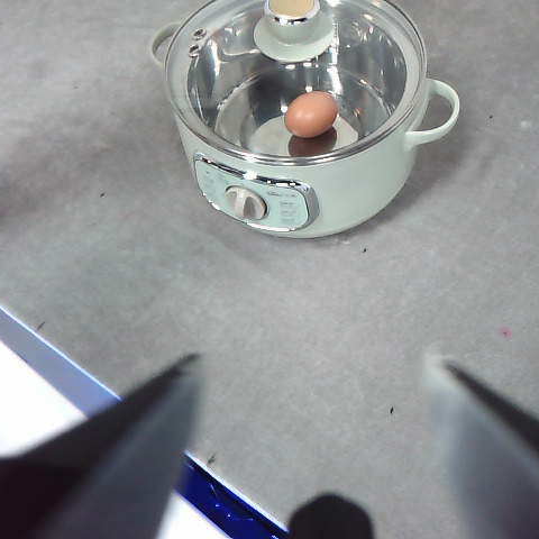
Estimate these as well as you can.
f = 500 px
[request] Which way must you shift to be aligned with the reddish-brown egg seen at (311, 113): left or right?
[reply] Easy: left.
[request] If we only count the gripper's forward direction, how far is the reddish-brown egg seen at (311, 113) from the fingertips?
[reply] Estimated 41.4 cm.
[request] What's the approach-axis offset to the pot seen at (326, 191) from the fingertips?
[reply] Around 32.4 cm forward.
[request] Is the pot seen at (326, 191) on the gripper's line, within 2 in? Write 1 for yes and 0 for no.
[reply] 1
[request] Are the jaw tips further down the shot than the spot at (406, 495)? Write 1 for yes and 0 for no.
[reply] 0.
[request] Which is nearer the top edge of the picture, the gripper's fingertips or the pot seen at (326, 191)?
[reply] The pot seen at (326, 191) is nearer the top of the picture than the gripper's fingertips.
